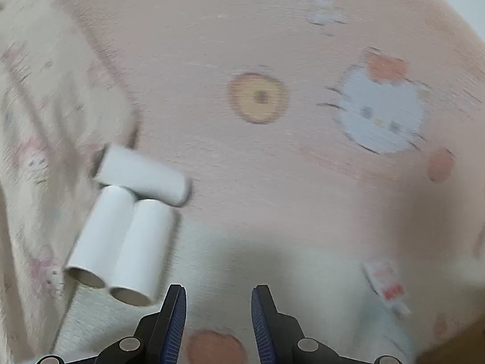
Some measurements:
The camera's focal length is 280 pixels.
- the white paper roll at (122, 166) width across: 3.8 centimetres
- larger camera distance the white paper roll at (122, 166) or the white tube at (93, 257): the white paper roll
